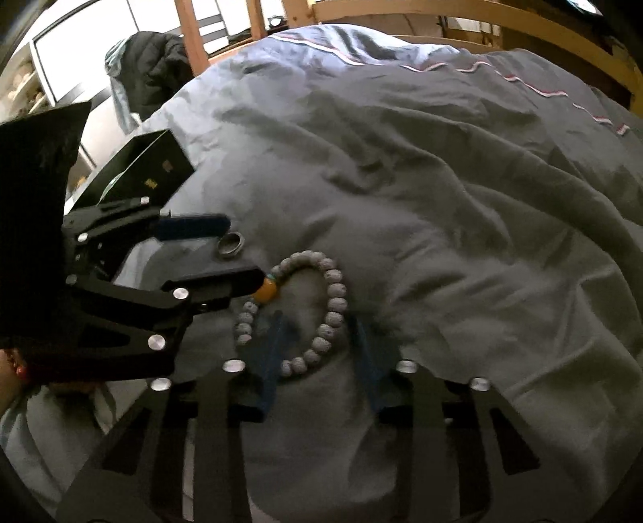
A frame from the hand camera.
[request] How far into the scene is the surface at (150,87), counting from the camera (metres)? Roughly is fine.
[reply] 0.83
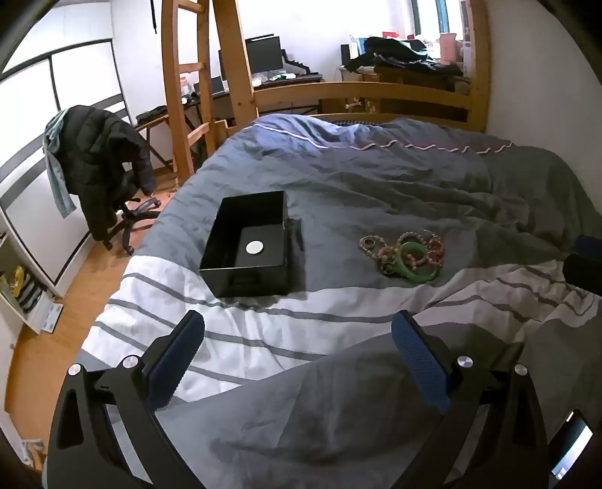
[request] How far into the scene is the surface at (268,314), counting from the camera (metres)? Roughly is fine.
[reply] 0.30
